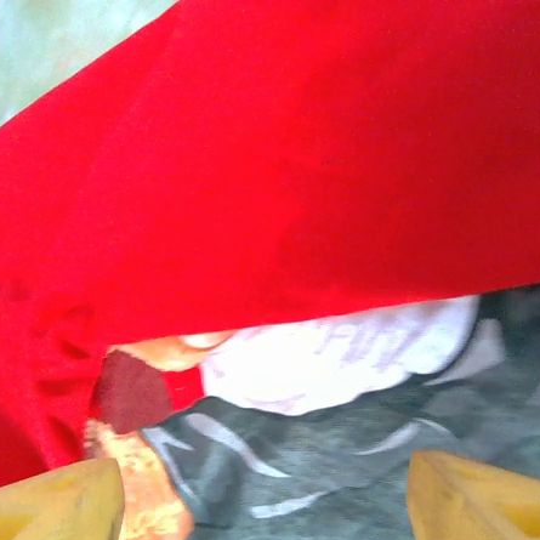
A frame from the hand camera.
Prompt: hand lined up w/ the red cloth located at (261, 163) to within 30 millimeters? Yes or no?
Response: No

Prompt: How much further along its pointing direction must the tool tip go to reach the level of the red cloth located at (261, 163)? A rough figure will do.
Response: Approx. 0.10 meters

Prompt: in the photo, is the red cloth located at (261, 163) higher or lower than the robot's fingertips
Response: Higher

